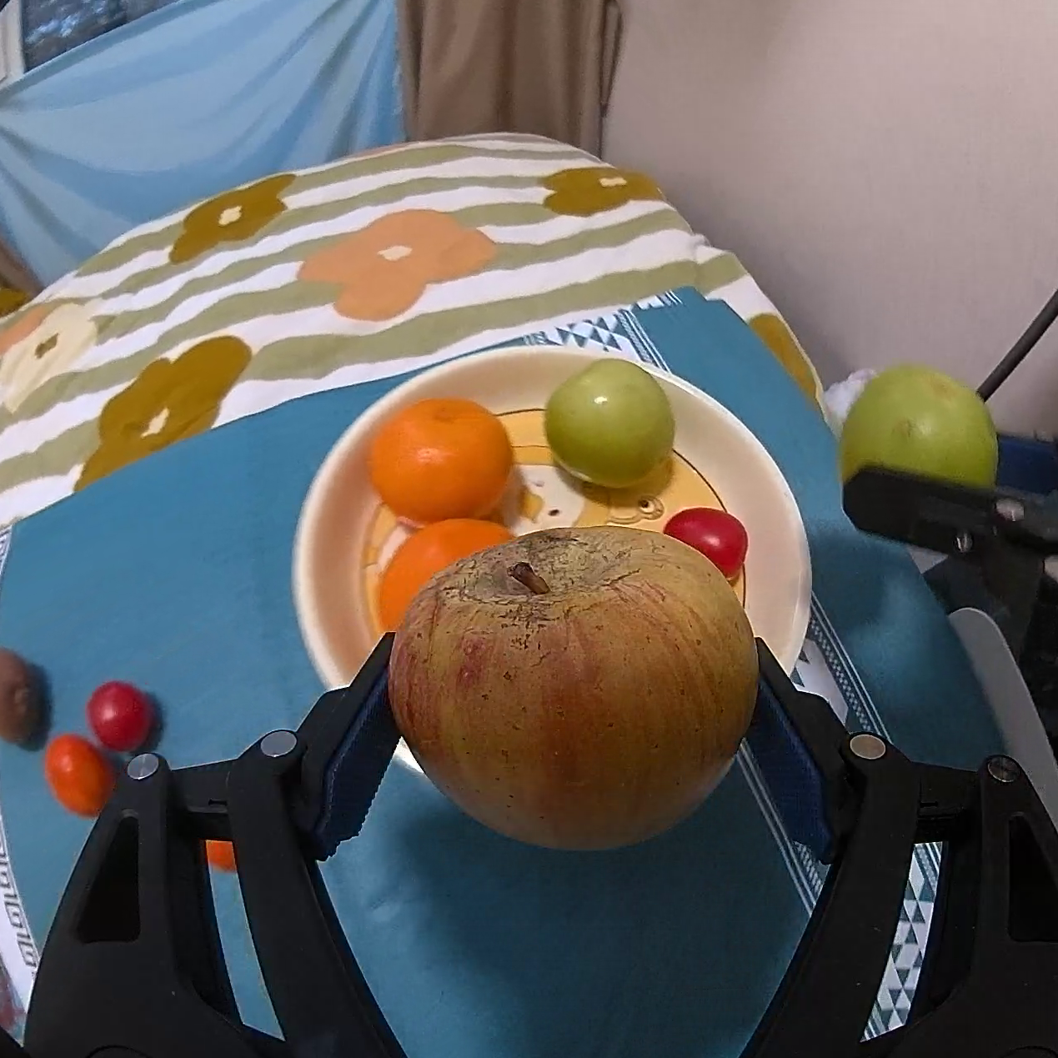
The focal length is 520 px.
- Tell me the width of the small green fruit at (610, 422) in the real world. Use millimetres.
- Around 54 millimetres.
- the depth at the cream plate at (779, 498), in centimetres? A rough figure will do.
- Around 20 centimetres.
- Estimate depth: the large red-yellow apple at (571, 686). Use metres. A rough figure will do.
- Around 0.07 metres.
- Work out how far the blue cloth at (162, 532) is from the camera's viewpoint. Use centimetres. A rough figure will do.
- Around 20 centimetres.
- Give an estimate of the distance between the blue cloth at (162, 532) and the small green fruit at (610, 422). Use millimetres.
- Around 230 millimetres.
